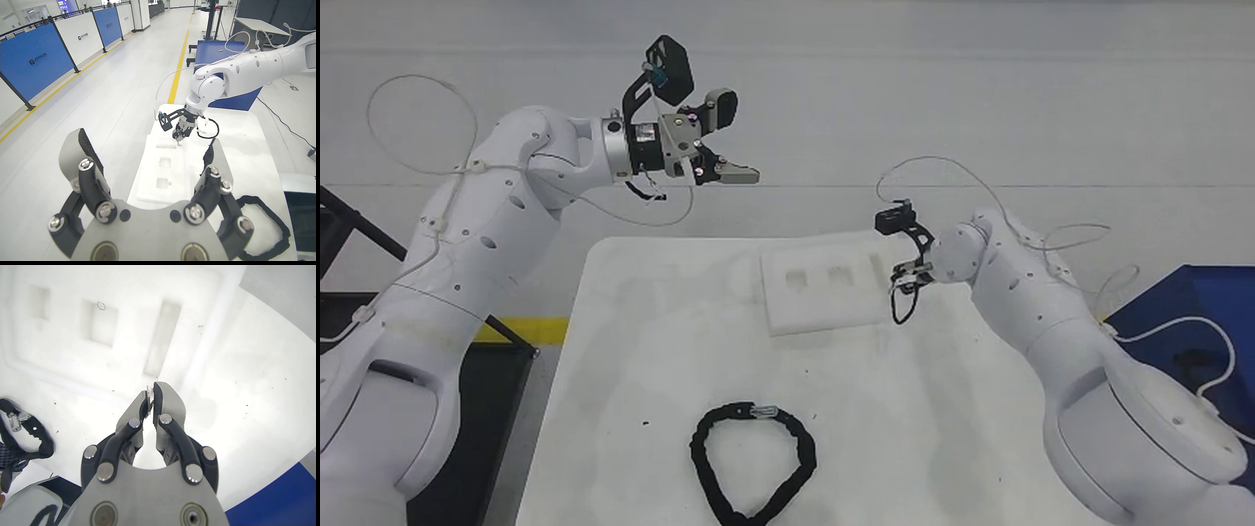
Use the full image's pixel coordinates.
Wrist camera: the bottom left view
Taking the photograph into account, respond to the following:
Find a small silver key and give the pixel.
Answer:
(149, 403)

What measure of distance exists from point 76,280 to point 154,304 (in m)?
0.122

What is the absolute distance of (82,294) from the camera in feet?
0.537

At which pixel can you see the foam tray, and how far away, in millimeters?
[73, 338], 189 millimeters

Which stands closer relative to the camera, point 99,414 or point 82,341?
point 82,341

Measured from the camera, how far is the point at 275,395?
180 millimetres

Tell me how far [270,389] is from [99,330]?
0.949 ft

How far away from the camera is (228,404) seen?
0.648 ft

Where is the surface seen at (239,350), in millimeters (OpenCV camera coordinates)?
(124, -57, 164)

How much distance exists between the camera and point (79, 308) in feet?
0.561

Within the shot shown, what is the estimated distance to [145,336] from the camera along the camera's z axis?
0.176 meters

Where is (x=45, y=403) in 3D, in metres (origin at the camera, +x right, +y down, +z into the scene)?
(-0.244, 0.029, 0.252)

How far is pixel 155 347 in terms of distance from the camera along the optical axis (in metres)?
0.181

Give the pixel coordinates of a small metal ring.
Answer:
(101, 306)

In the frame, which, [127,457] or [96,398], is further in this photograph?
[96,398]

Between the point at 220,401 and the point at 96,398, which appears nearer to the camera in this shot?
the point at 220,401

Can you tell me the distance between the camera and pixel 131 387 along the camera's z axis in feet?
0.682

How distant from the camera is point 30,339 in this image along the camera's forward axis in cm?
20.1

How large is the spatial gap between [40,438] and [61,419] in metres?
0.085

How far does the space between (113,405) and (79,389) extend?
0.235ft
